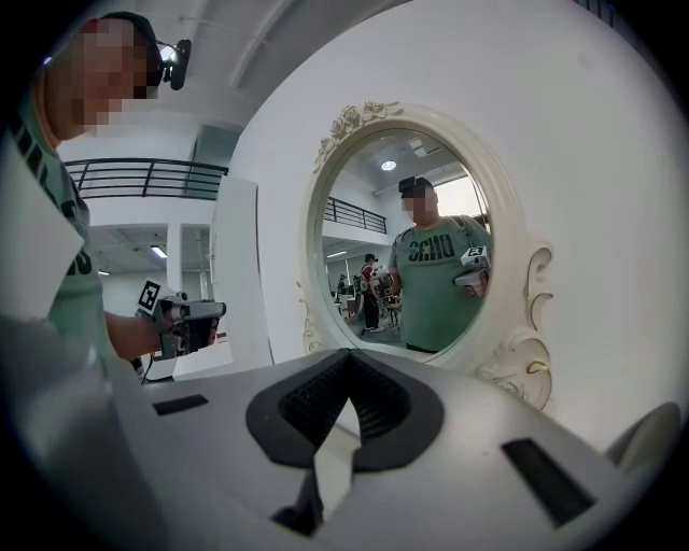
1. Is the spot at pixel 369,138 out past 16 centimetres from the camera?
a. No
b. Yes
b. Yes
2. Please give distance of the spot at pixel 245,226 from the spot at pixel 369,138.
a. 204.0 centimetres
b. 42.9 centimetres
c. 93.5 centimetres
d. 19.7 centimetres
c. 93.5 centimetres
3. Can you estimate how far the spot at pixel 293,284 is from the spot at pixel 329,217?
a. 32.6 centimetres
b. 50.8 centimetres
a. 32.6 centimetres
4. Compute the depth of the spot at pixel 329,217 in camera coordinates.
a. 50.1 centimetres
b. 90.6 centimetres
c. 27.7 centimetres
a. 50.1 centimetres
